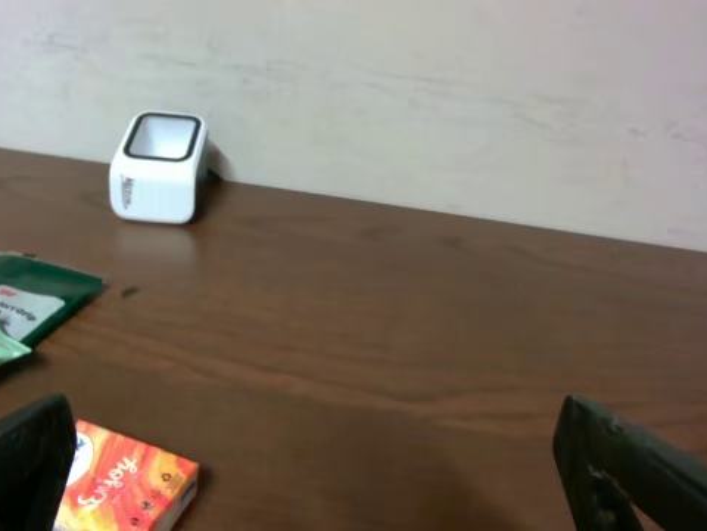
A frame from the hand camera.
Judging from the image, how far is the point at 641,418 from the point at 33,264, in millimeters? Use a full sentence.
Taking depth into account, the point at 641,418 and the point at 33,264 are 484 mm apart.
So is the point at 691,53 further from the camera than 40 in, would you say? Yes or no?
No.
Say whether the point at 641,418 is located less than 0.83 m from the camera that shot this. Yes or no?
Yes.
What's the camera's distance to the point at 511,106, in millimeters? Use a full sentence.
The point at 511,106 appears at a camera distance of 547 mm.
